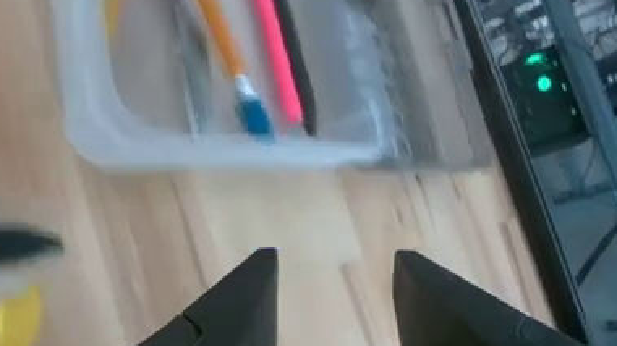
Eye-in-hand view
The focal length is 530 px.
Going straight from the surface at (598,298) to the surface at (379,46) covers 322.3 cm.
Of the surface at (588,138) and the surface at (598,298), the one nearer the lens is the surface at (588,138).
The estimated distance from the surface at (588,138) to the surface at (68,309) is 271.9 cm.
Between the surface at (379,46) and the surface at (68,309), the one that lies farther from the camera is the surface at (379,46).
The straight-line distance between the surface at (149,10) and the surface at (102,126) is 7.7 cm.
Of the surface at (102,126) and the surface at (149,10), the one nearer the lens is the surface at (102,126).
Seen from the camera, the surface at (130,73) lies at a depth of 18.1 cm.
